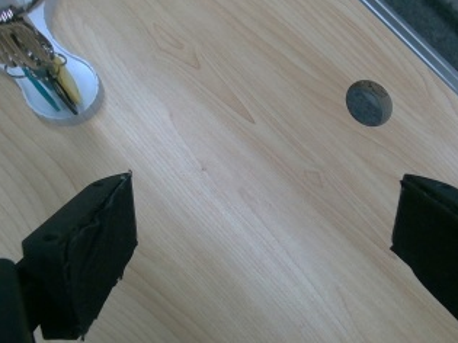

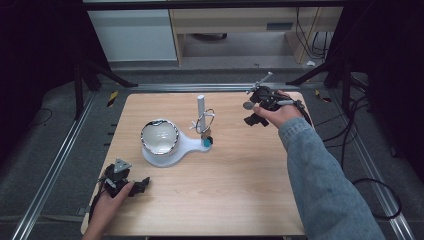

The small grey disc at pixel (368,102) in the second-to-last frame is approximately 48mm in width.
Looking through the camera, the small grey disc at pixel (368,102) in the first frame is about 316mm away.
